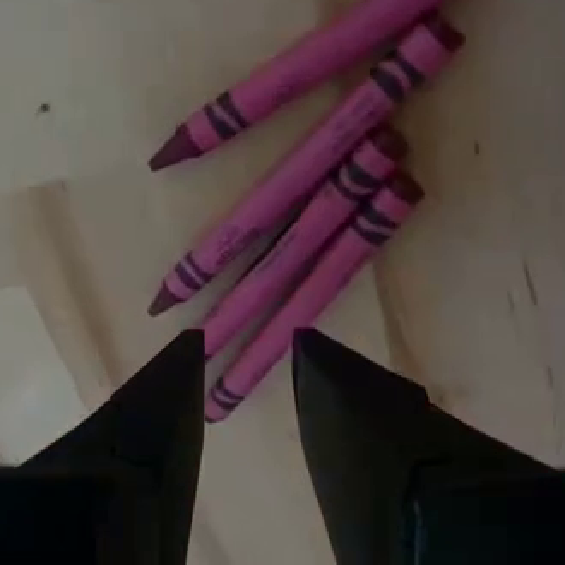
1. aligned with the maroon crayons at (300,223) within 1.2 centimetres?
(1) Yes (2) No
(2) No
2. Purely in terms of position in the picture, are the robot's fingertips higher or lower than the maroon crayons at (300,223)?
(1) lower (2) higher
(1) lower
